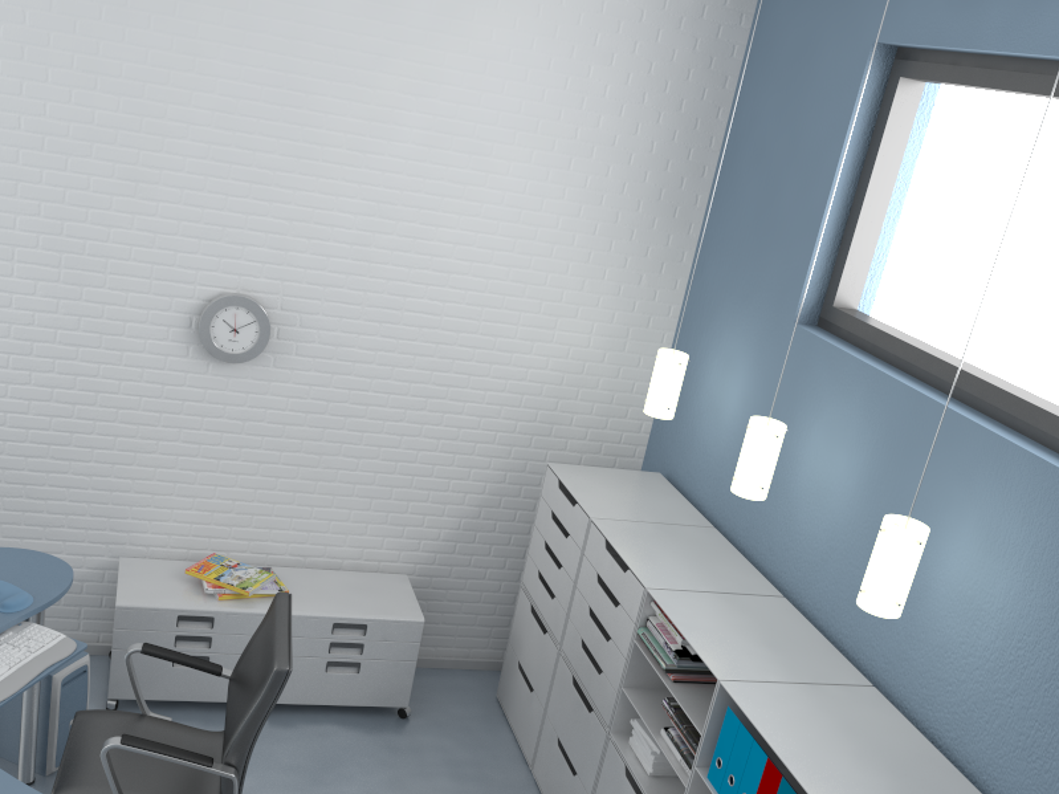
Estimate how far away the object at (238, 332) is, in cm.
465.6
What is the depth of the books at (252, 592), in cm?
484.6
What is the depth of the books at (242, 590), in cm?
482.4
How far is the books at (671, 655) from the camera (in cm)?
388.7
